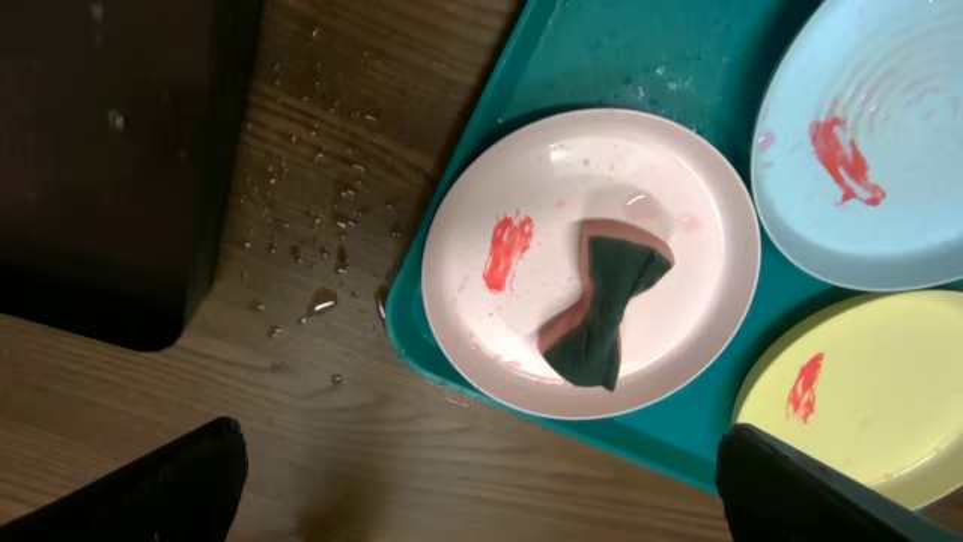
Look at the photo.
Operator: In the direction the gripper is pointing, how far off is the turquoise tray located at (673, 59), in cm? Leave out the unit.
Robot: 19.8
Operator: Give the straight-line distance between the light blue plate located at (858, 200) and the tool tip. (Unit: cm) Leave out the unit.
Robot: 28.3
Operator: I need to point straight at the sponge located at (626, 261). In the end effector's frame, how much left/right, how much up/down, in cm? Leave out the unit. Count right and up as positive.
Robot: 7.5, -3.5
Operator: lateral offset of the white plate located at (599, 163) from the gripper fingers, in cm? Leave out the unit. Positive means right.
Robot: 6.3
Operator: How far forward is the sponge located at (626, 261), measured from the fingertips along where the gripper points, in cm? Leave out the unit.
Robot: 16.1
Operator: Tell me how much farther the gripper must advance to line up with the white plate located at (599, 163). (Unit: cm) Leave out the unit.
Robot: 19.1
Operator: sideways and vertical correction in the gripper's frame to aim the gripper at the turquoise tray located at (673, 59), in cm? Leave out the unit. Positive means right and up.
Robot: 9.6, 6.1
